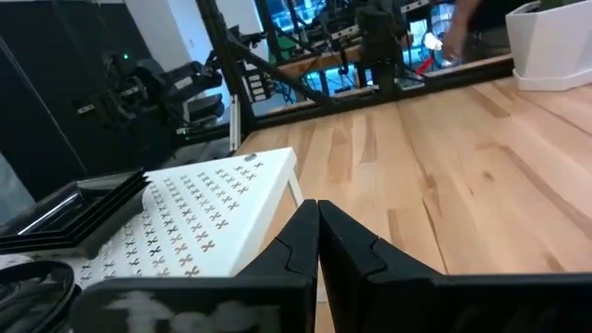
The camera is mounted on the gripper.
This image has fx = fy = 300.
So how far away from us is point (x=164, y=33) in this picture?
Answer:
391 centimetres
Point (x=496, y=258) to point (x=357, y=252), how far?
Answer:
27 centimetres
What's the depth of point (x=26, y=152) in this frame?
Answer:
227 centimetres
